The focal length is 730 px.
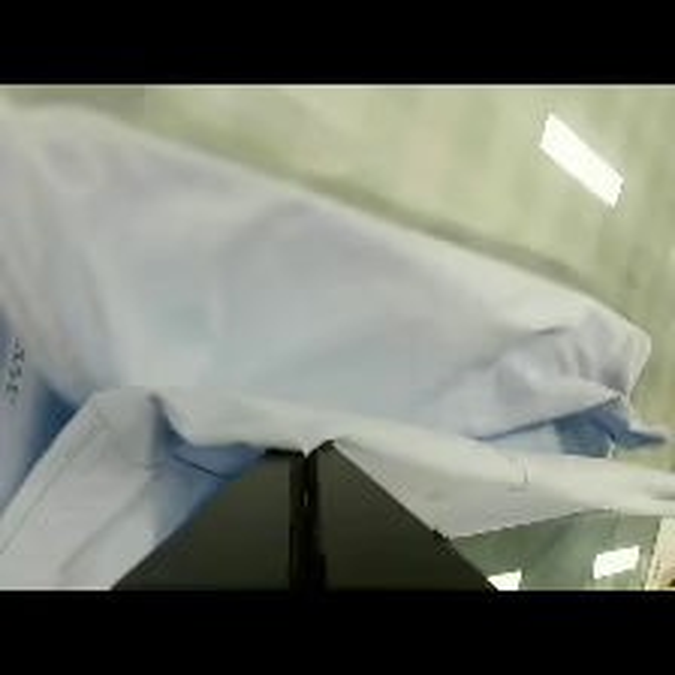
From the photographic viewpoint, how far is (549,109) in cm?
46.8

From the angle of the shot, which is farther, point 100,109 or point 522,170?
point 522,170

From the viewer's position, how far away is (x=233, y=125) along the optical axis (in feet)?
0.946

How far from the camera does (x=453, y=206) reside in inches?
16.04

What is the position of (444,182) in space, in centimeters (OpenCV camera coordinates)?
(7.1, -9.2, 39.8)

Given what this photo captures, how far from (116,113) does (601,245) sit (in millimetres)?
422

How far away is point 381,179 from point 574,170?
214 millimetres

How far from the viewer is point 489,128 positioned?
0.421 m

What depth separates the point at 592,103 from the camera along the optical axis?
1.671 feet

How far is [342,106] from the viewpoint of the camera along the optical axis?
1.087 feet

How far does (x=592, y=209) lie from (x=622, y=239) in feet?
0.220

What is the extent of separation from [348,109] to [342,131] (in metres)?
0.010

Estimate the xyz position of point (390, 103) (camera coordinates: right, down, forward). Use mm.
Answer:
(37, -120, 354)

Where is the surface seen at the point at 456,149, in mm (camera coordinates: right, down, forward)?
(79, -111, 401)

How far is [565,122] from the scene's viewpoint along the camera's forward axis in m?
0.485

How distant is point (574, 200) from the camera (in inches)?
20.24

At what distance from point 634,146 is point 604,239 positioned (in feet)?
0.272

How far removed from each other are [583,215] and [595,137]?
0.056 m

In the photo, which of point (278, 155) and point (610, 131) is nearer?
point (278, 155)

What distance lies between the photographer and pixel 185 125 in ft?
0.891
